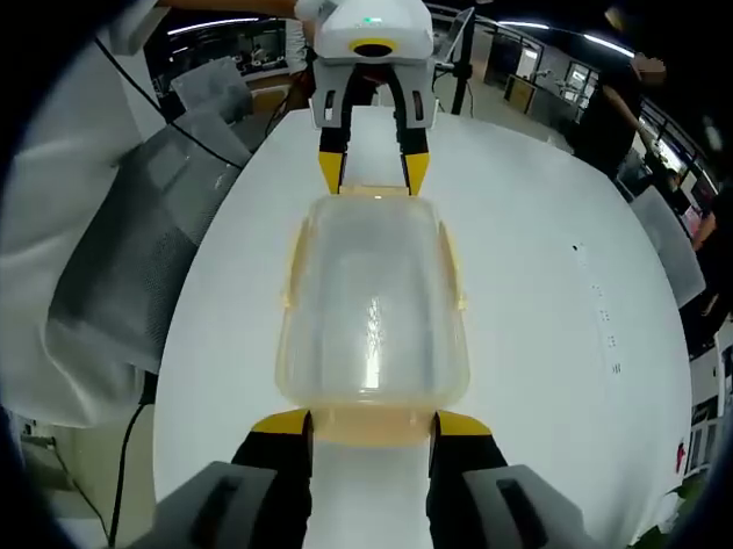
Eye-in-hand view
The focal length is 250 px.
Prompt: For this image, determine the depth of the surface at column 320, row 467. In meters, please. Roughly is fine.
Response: About 0.16 meters from the camera.

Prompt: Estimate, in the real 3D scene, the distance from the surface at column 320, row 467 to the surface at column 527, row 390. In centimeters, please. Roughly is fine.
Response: Best guess: 22 centimeters.

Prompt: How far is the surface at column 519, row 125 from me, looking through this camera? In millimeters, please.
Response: 2539 millimeters.

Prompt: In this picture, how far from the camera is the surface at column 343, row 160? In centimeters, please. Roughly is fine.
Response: It's roughly 20 centimeters from the lens.

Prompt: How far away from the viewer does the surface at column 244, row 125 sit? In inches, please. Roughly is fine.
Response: It's 45 inches away.

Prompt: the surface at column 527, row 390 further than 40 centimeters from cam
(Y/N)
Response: N

